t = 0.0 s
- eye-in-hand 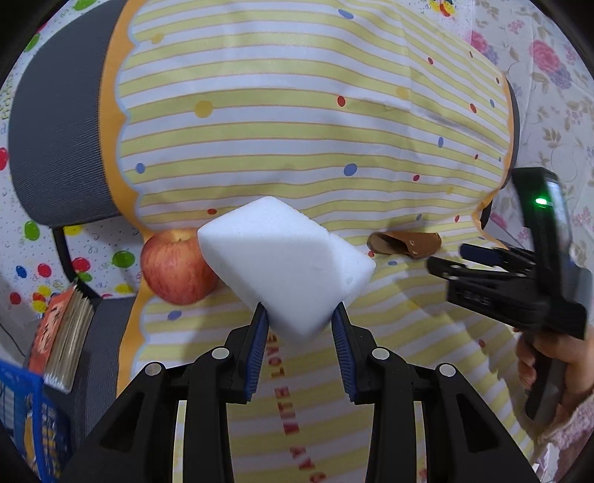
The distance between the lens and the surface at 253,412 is 12.5 centimeters.
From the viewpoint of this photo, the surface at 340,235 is 26.5 centimeters away.
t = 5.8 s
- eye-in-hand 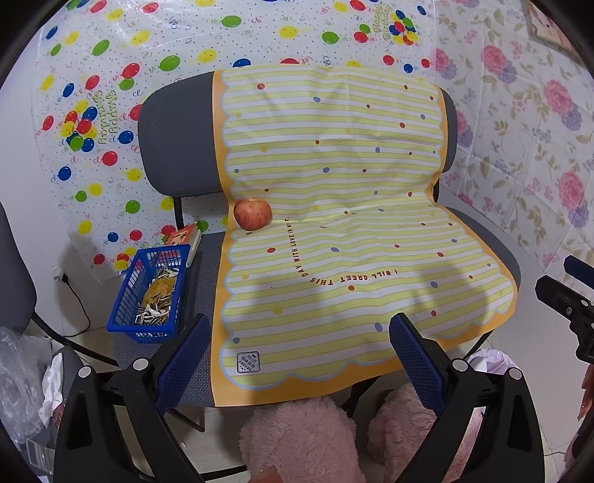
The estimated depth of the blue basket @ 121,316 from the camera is 24.0 centimeters.
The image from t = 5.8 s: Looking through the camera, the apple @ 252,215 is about 45.7 centimeters away.
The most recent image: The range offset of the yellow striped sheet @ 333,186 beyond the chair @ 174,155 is 10.8 centimeters.
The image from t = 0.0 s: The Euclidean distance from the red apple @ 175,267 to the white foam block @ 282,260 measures 11.0 centimeters.
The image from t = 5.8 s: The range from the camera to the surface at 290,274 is 36.6 centimeters.
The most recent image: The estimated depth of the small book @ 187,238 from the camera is 41.3 centimeters.
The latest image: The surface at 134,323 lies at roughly 26.6 centimeters from the camera.
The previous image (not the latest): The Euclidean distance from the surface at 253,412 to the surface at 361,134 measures 23.8 centimeters.
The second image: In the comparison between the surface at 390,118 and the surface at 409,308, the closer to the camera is the surface at 409,308.
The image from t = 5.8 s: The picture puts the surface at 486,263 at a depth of 36.3 centimeters.
